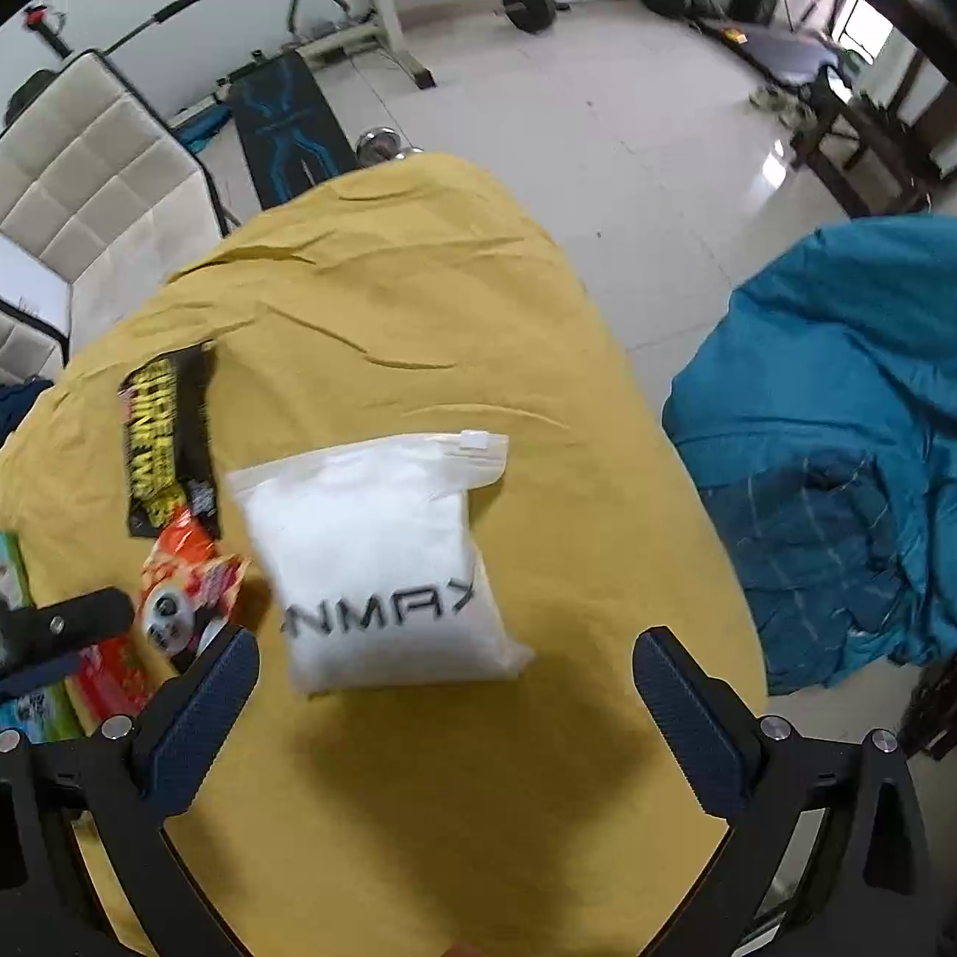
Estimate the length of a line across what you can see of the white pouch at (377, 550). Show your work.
True span ≈ 10.3 cm
Edges: (365, 441), (394, 686)
Apparent span = √((394 − 365)² + (686 − 441)²) = 247 px
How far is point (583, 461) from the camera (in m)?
0.203
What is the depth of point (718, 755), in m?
0.065
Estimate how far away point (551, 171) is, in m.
0.981
